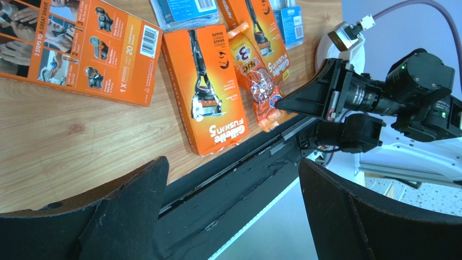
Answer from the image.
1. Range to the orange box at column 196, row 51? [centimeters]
The depth is 32.7 centimeters.
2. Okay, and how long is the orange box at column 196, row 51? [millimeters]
I make the orange box at column 196, row 51 about 179 millimeters.
